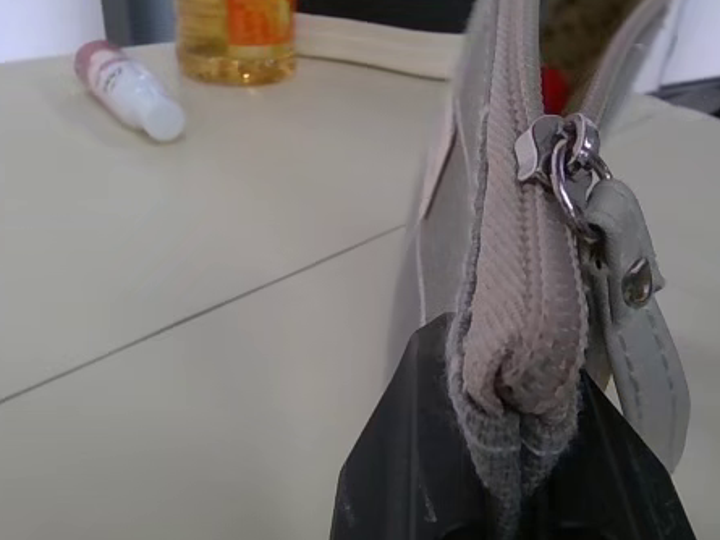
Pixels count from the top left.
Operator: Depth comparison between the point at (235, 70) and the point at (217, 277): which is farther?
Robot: That would be the point at (235, 70).
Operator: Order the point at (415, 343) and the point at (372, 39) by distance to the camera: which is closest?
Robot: The point at (415, 343) is closer to the camera.
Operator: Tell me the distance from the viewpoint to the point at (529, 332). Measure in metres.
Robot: That's 0.060 m.
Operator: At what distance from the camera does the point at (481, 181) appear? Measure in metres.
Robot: 0.084 m, roughly.
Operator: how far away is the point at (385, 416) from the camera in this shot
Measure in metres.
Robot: Estimated at 0.071 m.
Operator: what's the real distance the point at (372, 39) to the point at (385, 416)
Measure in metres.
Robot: Around 0.550 m, point to point.
